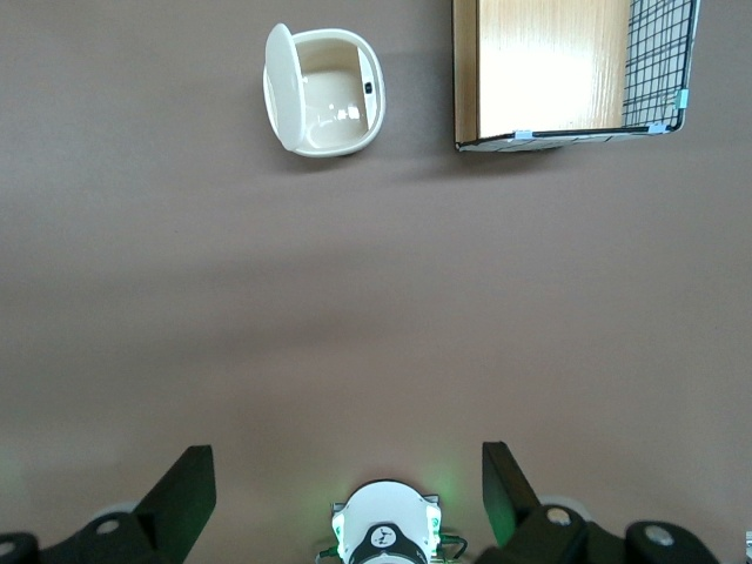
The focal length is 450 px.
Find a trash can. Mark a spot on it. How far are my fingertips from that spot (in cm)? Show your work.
Where the fingertips would meet: at (352, 438), depth ≈ 15.5 cm
Trash can: at (334, 94), depth ≈ 60.4 cm
Forward = object depth - fingertip depth = 60.4 - 15.5 = 44.9 cm
Right of the fingertips ≈ -5.3 cm
Down from the fingertips ≈ -30.5 cm
Straight-line distance = √(forward² + right² + down²) = √(44.9² + (-5.3)² + (-30.5)²) = 54.5 cm
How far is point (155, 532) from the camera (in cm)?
10.4
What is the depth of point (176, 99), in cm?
62.9
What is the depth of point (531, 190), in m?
0.664
